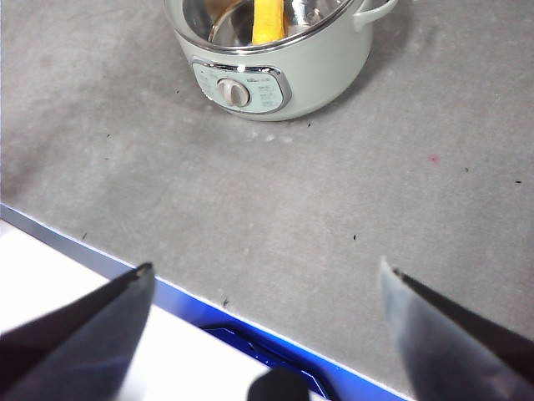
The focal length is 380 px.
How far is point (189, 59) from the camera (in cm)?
45.4
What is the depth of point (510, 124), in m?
0.44
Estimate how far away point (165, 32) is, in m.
0.62
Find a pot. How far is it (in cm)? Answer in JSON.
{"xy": [280, 79], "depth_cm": 41.2}
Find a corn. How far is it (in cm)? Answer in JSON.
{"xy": [268, 29], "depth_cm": 46.7}
